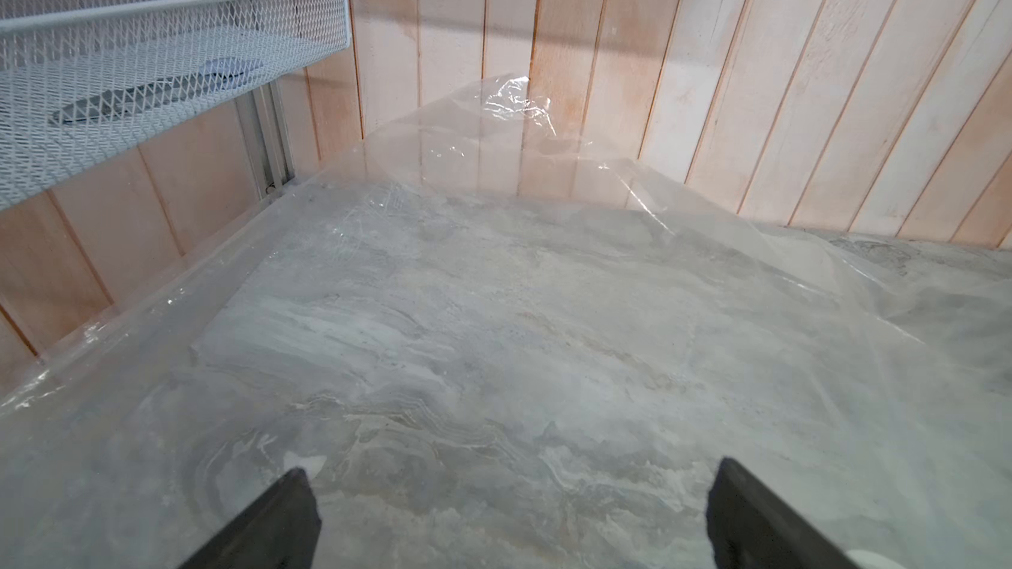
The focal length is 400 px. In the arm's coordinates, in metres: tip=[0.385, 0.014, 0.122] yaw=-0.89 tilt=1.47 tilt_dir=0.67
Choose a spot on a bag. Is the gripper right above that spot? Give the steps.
Bag: pixel (508, 290)
Where the gripper would land: below the image
Offset right in the image ~ 0.003 m
Offset up in the image ~ 0.204 m
Image right, in the arm's axes = (cos(yaw), sin(yaw)) = (cos(-0.89), sin(-0.89)) = (0.629, -0.777)
Image up, in the arm's axes = (-sin(yaw), cos(yaw)) = (0.777, 0.629)
Move = offset right * image right + offset up * image up = 0.003 * (0.629, -0.777) + 0.204 * (0.777, 0.629) = (0.160, 0.126) m
New position = tip + move = (0.385, 0.014) + (0.160, 0.126) = (0.545, 0.140) m
Distance to move = sqrt(0.160**2 + 0.126**2) = 0.204 m
Lined up (within 0.02 m)? 0.204 >= 0.02, so no
